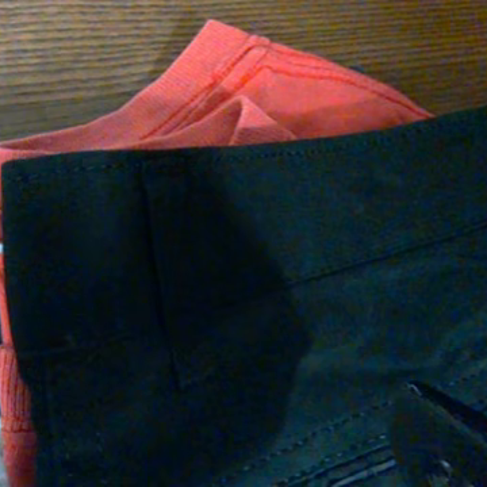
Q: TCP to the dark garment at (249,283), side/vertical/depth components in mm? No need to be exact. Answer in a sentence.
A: Shift 17 millimetres right, 12 millimetres up and 31 millimetres forward.
